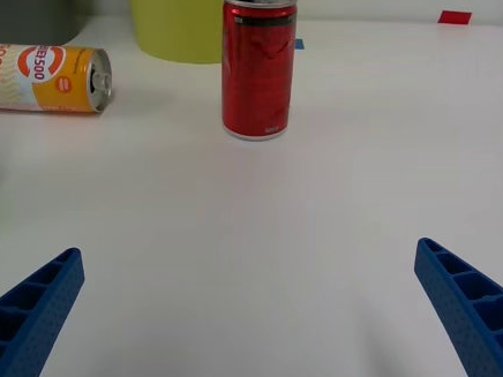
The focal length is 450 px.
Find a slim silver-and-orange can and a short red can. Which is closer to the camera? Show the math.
Slim silver-and-orange can: pixel (39, 77), depth ≈ 34.6 cm
Short red can: pixel (257, 62), depth ≈ 31.2 cm
Comparison: 31.2 < 34.6
Answer: short red can
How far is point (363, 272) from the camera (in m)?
0.238
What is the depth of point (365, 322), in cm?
21.1
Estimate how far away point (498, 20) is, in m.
0.648
